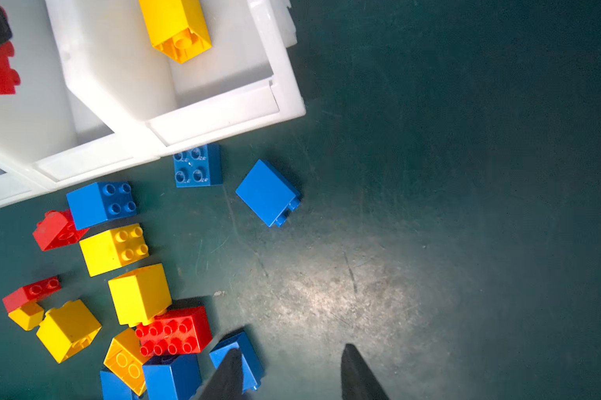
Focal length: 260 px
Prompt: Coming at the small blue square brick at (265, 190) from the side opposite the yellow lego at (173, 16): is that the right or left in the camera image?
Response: right

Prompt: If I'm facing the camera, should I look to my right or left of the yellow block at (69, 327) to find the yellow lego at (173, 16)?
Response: left

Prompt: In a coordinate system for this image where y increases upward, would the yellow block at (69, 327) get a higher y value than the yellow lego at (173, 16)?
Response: no

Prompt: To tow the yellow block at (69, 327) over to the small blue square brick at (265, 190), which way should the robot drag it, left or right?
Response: right

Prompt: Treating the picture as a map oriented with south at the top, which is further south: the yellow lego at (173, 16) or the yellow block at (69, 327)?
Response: the yellow lego

